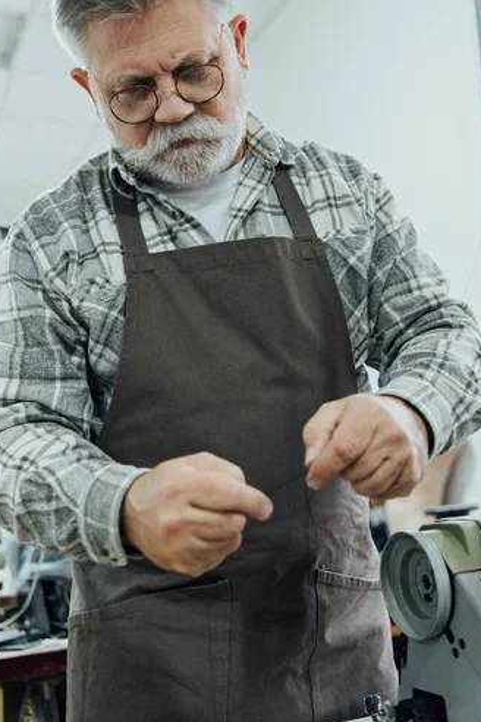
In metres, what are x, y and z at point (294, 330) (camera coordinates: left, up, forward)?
(-0.07, 0.04, 1.15)

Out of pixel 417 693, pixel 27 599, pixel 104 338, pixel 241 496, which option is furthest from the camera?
pixel 27 599

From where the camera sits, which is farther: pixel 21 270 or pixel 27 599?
pixel 27 599

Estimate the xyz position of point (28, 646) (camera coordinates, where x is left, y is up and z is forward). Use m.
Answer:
(0.57, -0.76, 2.40)

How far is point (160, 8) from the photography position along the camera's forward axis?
1151 mm

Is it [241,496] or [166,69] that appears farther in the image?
[166,69]

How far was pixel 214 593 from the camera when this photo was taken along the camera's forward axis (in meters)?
1.08

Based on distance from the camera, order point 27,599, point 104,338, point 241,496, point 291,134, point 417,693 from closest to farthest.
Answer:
point 241,496
point 417,693
point 104,338
point 27,599
point 291,134

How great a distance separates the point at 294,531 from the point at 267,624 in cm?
12

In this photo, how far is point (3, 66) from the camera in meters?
4.38

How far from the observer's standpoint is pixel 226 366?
1122 mm

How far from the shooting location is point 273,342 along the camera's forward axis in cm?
115

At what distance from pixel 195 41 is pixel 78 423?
1.72 ft

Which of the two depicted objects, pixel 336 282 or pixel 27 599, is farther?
pixel 27 599

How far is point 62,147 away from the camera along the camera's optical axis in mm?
5552

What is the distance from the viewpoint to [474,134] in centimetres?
251

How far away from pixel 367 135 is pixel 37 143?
286 cm

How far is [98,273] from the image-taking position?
45.7 inches

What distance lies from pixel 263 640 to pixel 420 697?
0.21 metres

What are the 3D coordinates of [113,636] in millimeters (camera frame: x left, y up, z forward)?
(157, -341, 1108)

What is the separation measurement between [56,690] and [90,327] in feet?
5.16

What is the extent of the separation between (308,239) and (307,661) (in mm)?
549

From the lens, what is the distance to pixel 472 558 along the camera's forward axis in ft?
3.02
